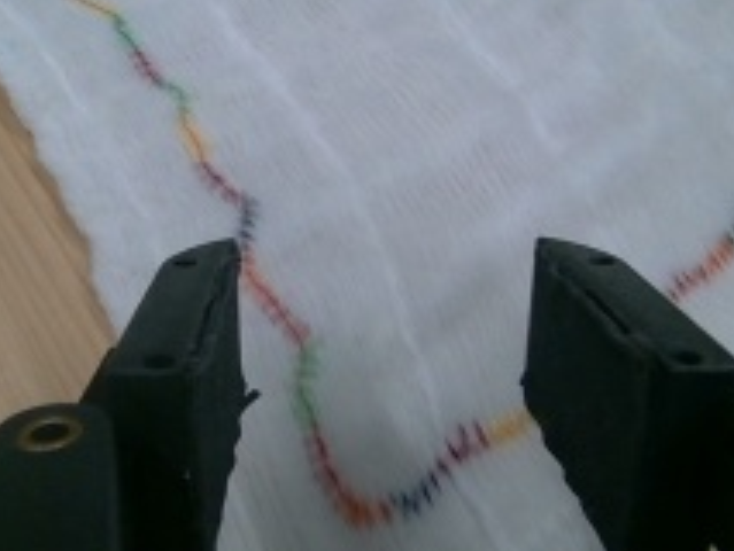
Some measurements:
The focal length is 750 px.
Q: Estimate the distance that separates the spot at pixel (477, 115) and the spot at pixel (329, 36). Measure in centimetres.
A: ~4.0 cm
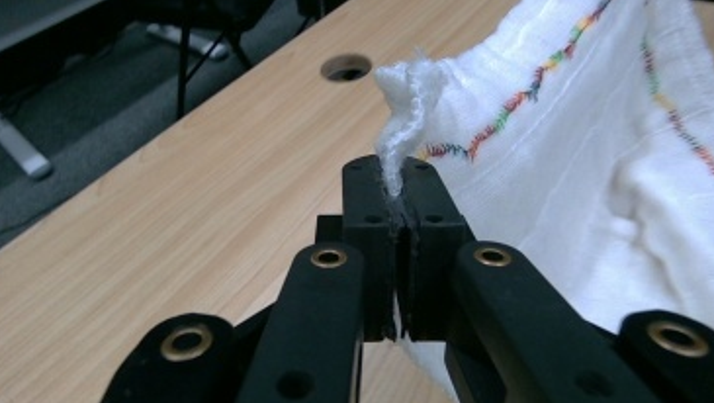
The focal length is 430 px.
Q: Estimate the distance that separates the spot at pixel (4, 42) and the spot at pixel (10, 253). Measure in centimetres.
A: ~159.5 cm
